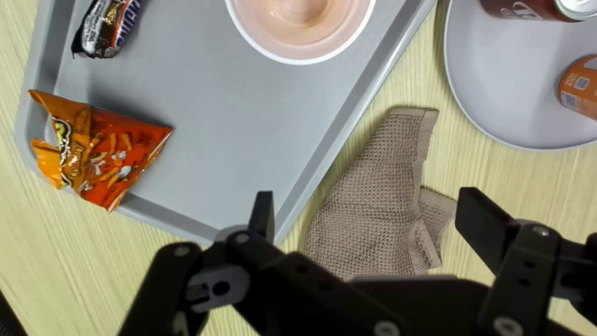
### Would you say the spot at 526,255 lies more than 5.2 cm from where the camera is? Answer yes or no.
yes

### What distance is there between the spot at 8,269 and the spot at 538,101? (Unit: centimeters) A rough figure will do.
67

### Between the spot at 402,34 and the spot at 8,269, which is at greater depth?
spot at 8,269

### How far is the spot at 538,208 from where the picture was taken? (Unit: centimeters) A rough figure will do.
42

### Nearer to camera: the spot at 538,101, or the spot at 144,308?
spot at 144,308

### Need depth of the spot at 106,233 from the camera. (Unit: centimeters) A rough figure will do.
42

